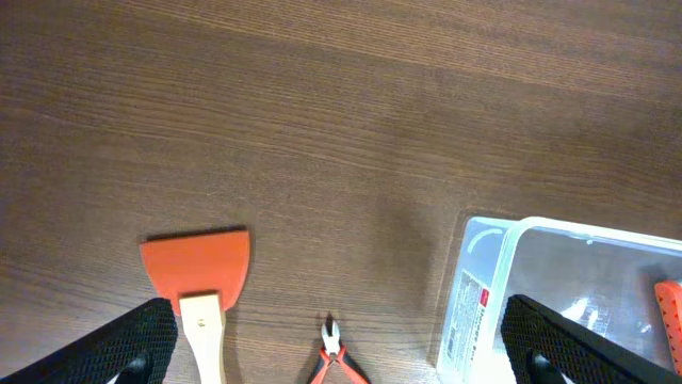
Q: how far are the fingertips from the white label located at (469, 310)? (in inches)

8.7in

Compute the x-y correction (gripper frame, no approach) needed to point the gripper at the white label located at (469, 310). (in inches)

right: 4.1in / down: 5.4in

